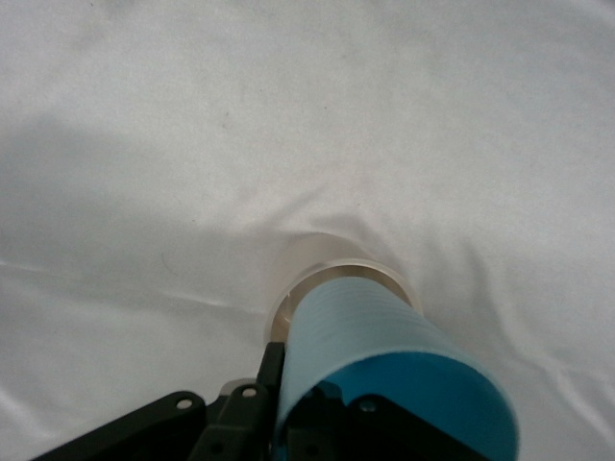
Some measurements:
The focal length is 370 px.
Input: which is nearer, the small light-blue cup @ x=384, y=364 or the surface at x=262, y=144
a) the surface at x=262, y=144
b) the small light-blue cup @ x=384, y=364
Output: b)
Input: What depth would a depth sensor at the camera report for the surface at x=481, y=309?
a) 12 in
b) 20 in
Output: a)
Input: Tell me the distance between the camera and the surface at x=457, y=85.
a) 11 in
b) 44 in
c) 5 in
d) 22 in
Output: a)
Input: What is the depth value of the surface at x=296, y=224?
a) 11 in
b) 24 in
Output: a)
